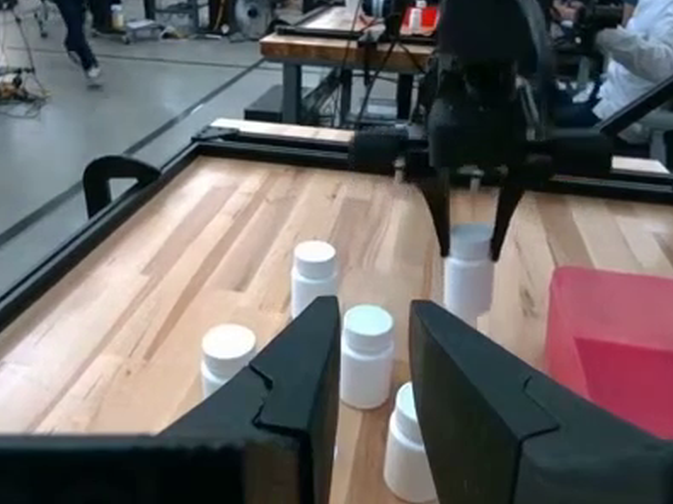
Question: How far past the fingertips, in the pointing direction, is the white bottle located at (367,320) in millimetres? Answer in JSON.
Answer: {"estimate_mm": 252}

